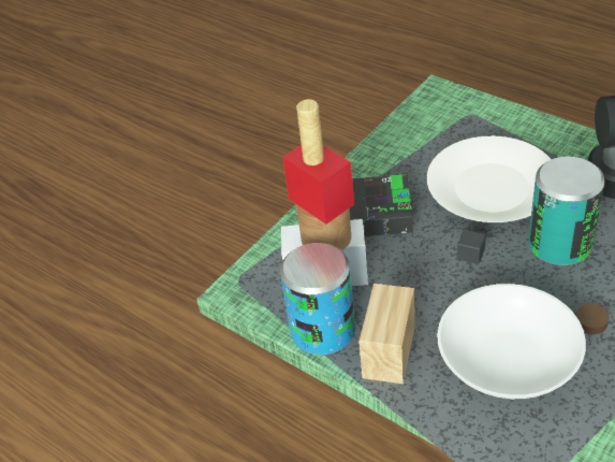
Distance from the plate seen at <486, 178> to the block seen at <320, 184> in m? Leave out the unit. 0.329
the depth at pixel <604, 152> in m? Leave out the unit. 1.128
The plate seen at <486, 178> or the block seen at <320, 184>, which one's closer? block
I'd like to know the distance between pixel <338, 138> and the can seen at <565, 210>. Give it in m. Leave out the unit. 1.525
Find the distance between the can seen at <565, 210> and the camera. Give it in m. Leave out the unit. 1.002
